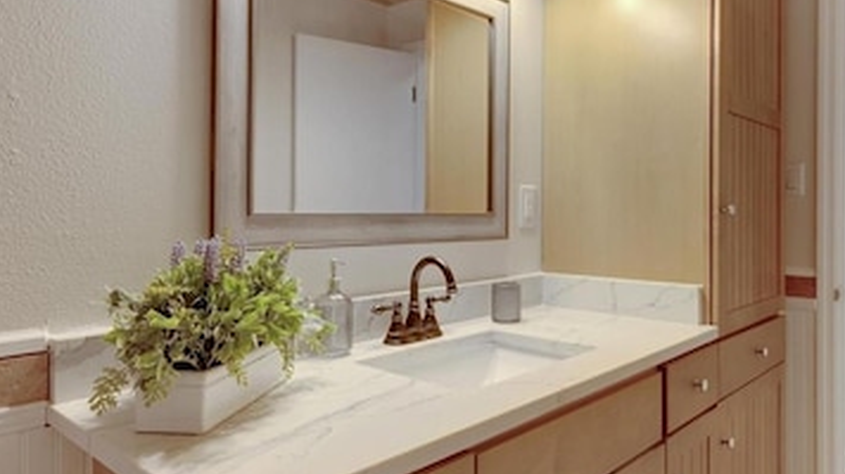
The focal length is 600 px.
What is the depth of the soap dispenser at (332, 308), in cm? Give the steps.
Edge pixels: (330, 261), (342, 357)
Actual span ≈ 20.3 cm
Apparent span = √((342 − 330)² + (357 − 261)²) = 97 px
Depth = focal length × actual span / apparent span = 600 × 20.3 / 97 = 125.6 cm
